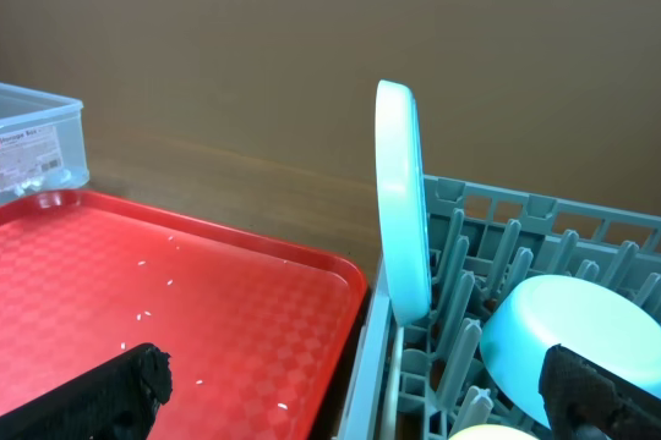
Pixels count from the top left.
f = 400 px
[INFO] the red tray at 102,273 offset from gripper (L/R): left 9.4 inches
[INFO] the red tray at 102,273 distance from viewpoint: 14.7 inches
